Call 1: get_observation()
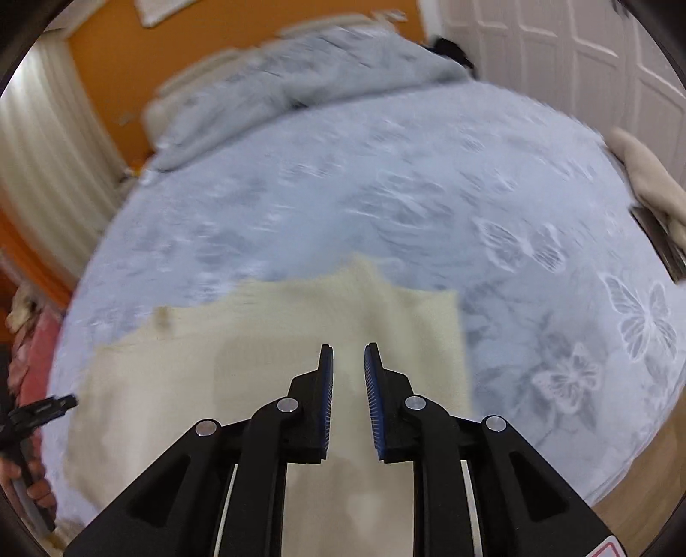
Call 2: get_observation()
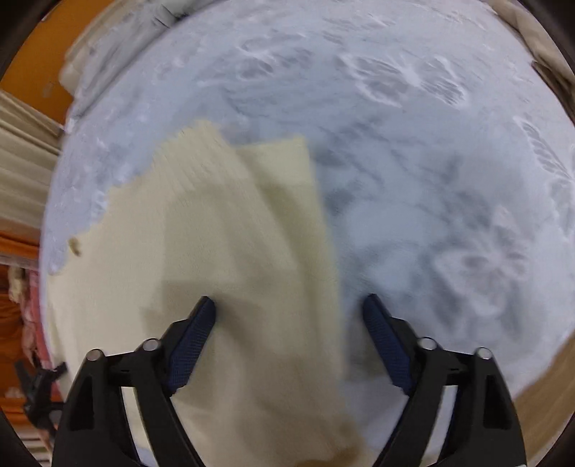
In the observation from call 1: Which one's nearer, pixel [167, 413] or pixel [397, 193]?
pixel [167, 413]
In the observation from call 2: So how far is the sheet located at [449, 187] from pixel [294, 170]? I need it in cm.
9.9 cm
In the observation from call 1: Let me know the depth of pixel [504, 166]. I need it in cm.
35.0 cm
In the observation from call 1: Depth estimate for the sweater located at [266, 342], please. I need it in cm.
24.2 cm
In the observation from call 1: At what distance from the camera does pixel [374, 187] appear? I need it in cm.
37.4 cm
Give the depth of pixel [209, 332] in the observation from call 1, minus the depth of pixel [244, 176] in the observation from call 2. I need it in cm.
11.9 cm
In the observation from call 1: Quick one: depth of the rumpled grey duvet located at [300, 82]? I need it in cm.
75.5 cm
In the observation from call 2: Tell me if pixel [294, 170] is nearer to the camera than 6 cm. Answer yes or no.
no
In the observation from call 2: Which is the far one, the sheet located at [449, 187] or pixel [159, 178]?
pixel [159, 178]
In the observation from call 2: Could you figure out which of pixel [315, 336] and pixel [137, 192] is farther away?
pixel [137, 192]
